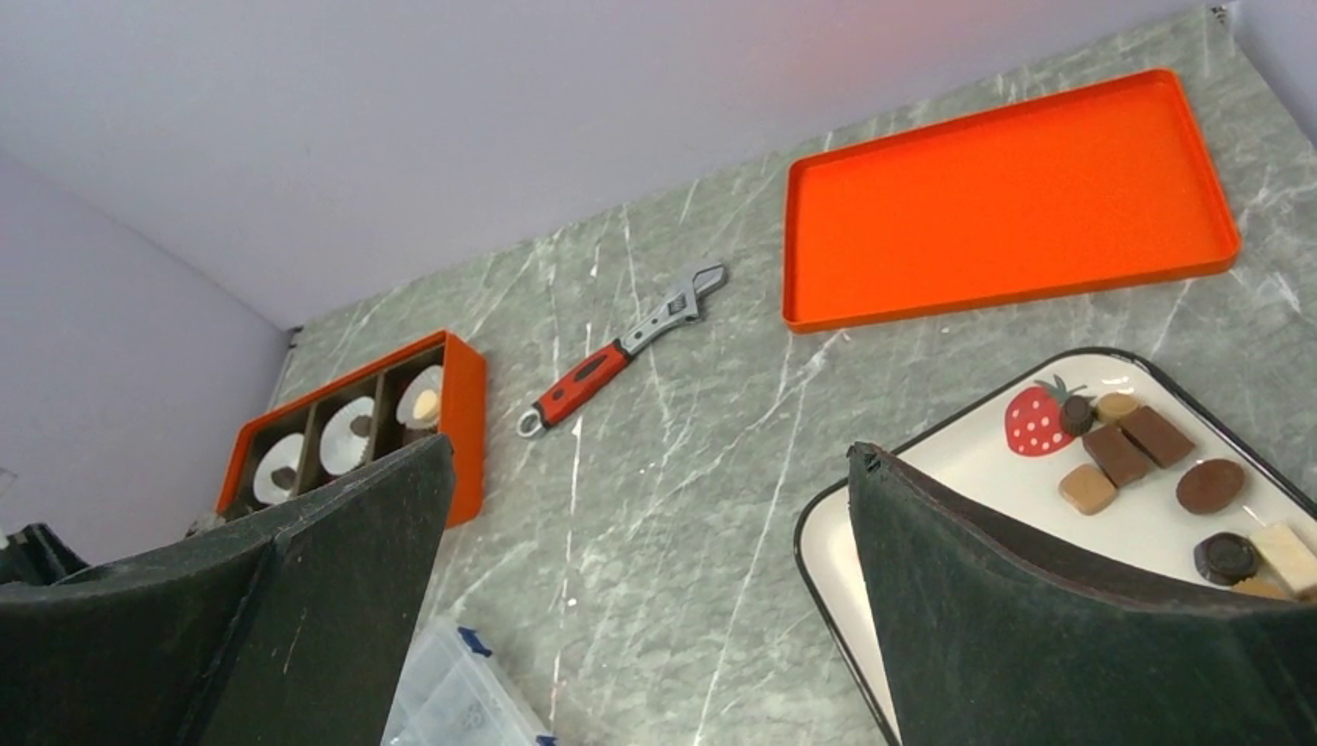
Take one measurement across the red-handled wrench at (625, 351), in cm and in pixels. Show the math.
Physical size ≈ 25.1 cm
Opposite edges: (527, 436), (724, 267)
Size in the image = √((724 - 527)² + (436 - 267)²) = 260 px
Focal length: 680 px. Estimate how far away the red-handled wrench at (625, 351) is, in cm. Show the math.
Depth = focal length · physical size / size in the image = 680 · 25.1 / 260 = 65.6 cm
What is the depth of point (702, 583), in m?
0.508
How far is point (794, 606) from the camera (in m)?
0.471
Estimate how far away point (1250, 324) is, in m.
0.432
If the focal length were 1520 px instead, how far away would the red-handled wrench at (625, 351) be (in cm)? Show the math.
Depth = focal length · physical size / size in the image = 1520 · 25.1 / 260 = 146.7 cm
